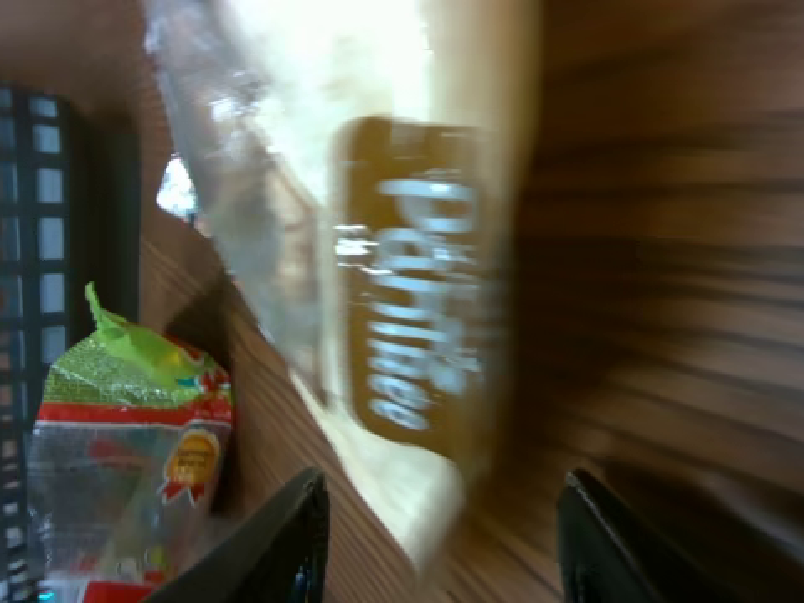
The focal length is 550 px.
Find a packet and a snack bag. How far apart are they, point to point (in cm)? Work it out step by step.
Packet: pixel (350, 108), depth ≈ 9.3 cm
Snack bag: pixel (134, 417), depth ≈ 24.4 cm
Gap in the image plane ≈ 15.0 cm
Depth gap = 24.4 - 9.3 = 15.1 cm
Total distance = √(gap in the image plane² + depth gap²) = √(15.0² + 15.1²) = 21.3 cm
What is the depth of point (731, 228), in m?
0.086
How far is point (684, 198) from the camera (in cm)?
9.1
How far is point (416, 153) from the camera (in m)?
0.085
